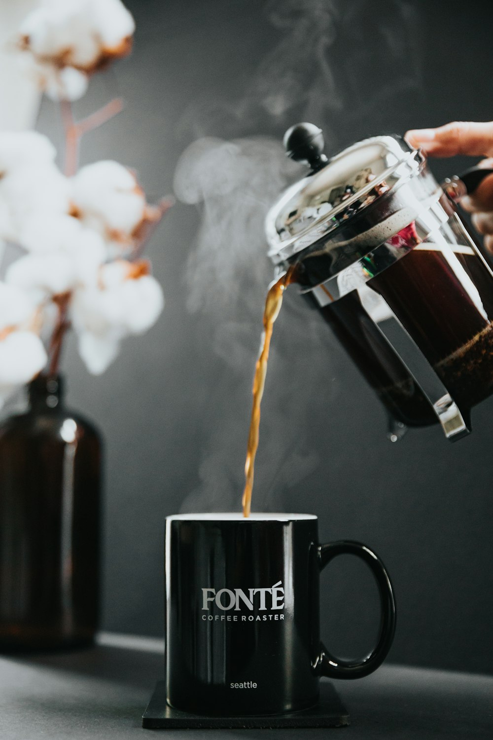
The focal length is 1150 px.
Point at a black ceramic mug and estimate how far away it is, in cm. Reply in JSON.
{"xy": [254, 613], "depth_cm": 59.8}
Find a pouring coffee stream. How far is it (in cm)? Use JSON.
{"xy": [259, 379], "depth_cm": 71.5}
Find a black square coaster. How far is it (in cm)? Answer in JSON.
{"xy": [291, 719], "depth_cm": 59.9}
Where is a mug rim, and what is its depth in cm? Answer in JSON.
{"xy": [240, 517], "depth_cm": 62.6}
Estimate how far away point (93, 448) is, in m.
0.854
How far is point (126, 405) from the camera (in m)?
0.943
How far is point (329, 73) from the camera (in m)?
0.856
